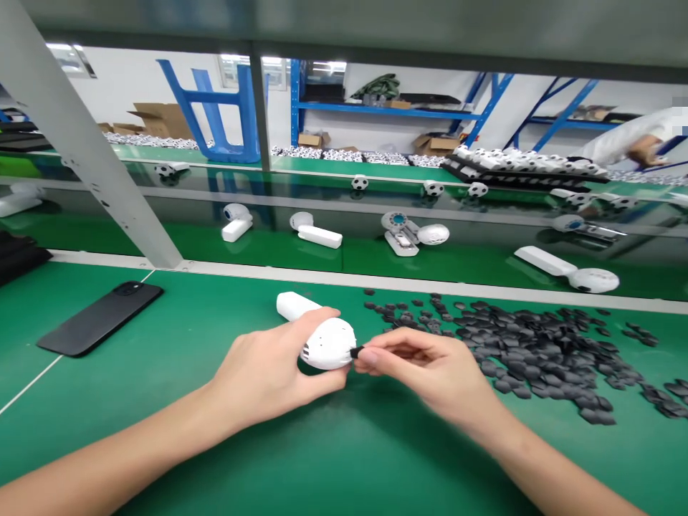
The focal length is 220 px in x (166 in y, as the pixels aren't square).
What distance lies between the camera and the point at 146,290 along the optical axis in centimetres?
33.2

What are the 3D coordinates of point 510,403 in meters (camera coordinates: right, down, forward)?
(0.206, 0.244, 0.307)

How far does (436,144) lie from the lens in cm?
244.6

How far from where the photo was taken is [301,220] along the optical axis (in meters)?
0.54

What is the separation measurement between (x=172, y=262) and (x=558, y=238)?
3.570 ft

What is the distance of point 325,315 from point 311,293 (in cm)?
16.1

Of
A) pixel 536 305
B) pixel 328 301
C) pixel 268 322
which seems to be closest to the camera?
pixel 268 322

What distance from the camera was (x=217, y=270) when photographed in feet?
1.28

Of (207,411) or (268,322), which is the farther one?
(268,322)

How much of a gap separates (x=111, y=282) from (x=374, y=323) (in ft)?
1.49

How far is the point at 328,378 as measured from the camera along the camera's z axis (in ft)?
0.68

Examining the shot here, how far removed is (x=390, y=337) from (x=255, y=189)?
1207 mm

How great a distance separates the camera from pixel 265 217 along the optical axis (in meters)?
1.29

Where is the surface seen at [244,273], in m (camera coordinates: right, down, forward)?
(-0.182, 0.037, 0.385)

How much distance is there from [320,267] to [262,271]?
0.489 ft

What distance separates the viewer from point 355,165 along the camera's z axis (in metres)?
2.08

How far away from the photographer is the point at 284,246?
55.7 centimetres

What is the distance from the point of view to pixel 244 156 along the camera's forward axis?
3.273 ft

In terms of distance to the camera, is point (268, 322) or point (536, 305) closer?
point (268, 322)

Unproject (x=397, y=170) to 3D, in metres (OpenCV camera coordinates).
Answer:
(0.457, -1.034, 2.088)

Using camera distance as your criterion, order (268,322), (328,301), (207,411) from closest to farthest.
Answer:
(207,411), (268,322), (328,301)

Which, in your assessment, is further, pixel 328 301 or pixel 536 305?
pixel 536 305

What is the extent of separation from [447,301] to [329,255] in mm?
273
